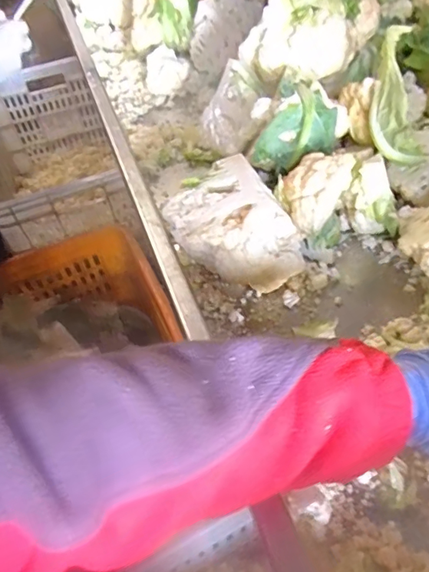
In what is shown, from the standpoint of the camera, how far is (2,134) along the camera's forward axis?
1.230 meters

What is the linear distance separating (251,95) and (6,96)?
2.871ft

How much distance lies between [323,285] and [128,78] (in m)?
0.514

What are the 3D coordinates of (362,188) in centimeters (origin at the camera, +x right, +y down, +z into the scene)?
(15.6, -10.3, 49.0)

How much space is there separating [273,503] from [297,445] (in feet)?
0.334

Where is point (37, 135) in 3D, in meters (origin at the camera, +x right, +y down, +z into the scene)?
(-0.473, -0.403, 1.269)

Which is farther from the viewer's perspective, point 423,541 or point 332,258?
point 332,258

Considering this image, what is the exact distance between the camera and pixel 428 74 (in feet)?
1.937

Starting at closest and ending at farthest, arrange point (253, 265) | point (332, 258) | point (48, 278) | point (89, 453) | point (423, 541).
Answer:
point (89, 453) < point (423, 541) < point (253, 265) < point (332, 258) < point (48, 278)

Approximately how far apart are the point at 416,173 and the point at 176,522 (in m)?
0.433

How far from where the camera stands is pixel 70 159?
1.119 metres

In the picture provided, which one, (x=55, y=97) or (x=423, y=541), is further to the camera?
(x=55, y=97)

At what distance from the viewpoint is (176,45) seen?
764 millimetres

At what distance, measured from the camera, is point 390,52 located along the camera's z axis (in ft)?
1.537

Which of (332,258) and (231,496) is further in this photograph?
(332,258)

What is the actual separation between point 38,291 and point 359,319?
52.8cm

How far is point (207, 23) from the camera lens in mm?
700

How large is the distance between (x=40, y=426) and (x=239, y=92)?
0.466 m

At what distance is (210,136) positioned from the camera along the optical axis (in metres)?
0.638

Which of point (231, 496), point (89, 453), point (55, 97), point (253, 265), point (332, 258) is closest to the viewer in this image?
point (89, 453)

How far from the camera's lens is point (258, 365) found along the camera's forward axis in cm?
27.3

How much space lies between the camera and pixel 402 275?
1.601ft

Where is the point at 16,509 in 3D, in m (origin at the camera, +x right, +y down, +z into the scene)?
(-0.091, 0.103, 0.218)
